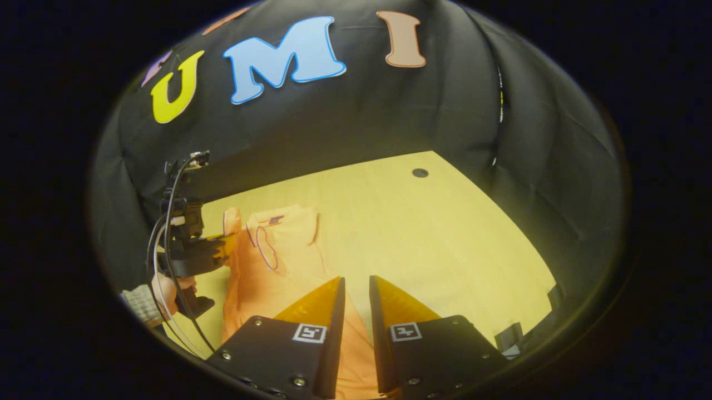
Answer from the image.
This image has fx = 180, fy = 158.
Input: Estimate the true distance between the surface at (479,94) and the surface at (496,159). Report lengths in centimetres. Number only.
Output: 29.4
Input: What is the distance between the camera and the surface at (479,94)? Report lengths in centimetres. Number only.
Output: 40.0
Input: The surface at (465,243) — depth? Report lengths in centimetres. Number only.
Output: 32.4
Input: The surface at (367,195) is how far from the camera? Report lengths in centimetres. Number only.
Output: 50.6
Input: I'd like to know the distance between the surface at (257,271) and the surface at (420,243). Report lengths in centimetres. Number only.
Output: 36.2
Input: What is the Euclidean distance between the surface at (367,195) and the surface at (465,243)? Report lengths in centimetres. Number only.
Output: 29.9
